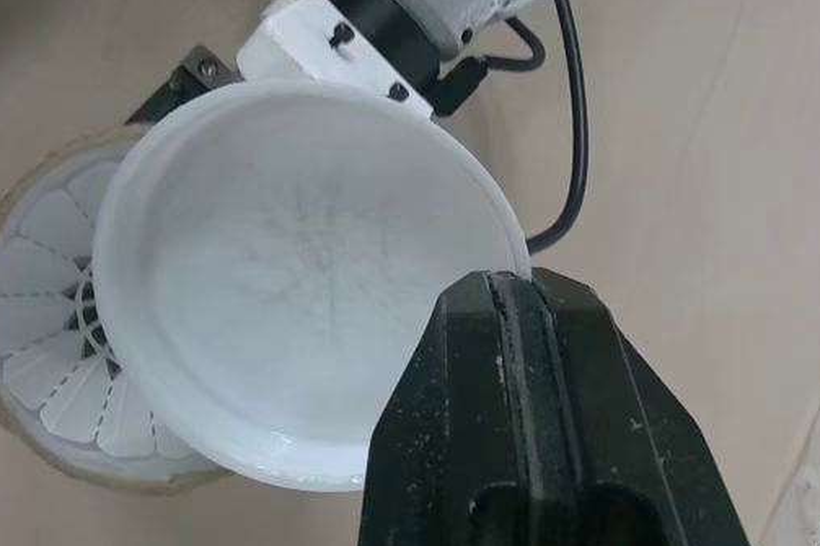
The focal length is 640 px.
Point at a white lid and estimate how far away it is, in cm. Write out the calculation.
Pixel: (284, 232)
Edges: (165, 420), (410, 111)
Apparent span = √((410 − 165)² + (420 − 111)²) = 394 px
Real span ≈ 6.3 cm
Depth = focal length × real span / apparent span = 640 × 6.3 / 394 = 10.2 cm
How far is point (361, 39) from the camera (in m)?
0.176
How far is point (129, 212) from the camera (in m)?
0.095
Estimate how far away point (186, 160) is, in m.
0.099
